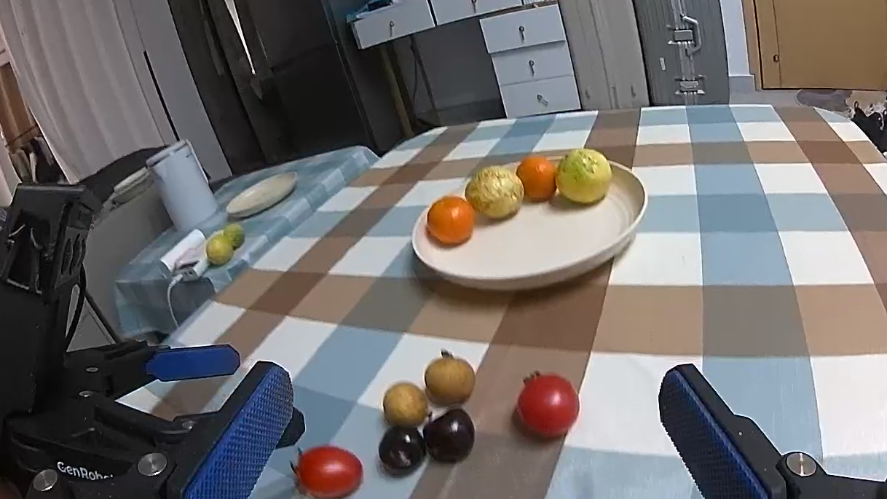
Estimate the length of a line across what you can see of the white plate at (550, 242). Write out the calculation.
True size ≈ 18.1 cm
Edges: (426, 264), (644, 207)
Size in pixels = sqrt((644 - 426)^2 + (264 - 207)^2) = 225 px
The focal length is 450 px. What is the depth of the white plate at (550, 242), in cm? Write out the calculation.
Distance from the camera = focal length * true size / size in pixels = 450 * 18.1 / 225 = 36.2 cm
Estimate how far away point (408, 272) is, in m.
0.380
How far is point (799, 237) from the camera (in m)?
0.275
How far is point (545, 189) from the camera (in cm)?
40.4
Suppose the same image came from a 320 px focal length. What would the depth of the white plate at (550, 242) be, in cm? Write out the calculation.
Distance from the camera = focal length * true size / size in pixels = 320 * 18.1 / 225 = 25.7 cm
